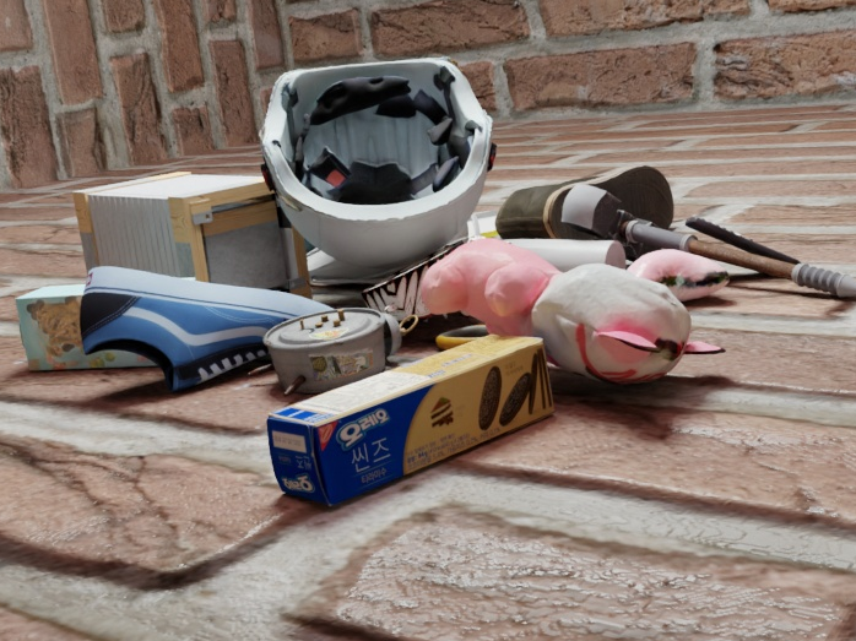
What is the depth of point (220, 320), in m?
0.96
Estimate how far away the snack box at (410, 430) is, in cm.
75.9
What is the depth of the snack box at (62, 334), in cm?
108.1
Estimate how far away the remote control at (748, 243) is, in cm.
114.5
